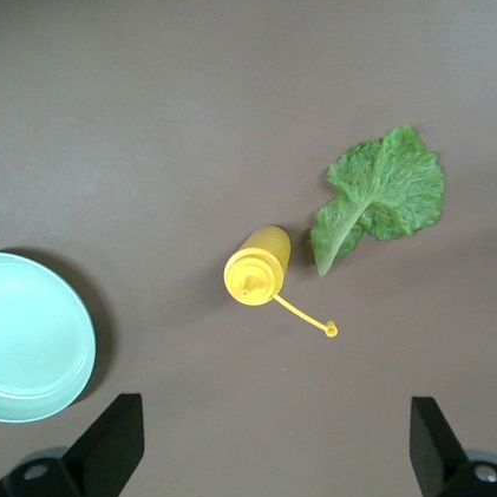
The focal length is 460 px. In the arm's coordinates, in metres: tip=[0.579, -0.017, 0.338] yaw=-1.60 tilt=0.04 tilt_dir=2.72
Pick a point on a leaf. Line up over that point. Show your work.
Leaf: at (387, 180)
Spot straight below the gripper: (303, 247)
Error right in the image ≈ 0.089 m
Error up in the image ≈ 0.074 m
Image right, in the arm's axes = (cos(yaw), sin(yaw)) = (cos(-1.60), sin(-1.60)) = (-0.029, -1.000)
Image up, in the arm's axes = (-sin(yaw), cos(yaw)) = (1.000, -0.029)
Move = error right × image right + error up × image up = 0.089 × (-0.029, -1.000) + 0.074 × (1.000, -0.029) = (0.071, -0.091) m
New position = tip + move = (0.579, -0.017) + (0.071, -0.091) = (0.650, -0.108) m
Distance to move = √(0.071² + (-0.091)²) = 0.115 m
Lined up already (within 0.02 m)? 0.115 ≥ 0.02, so no
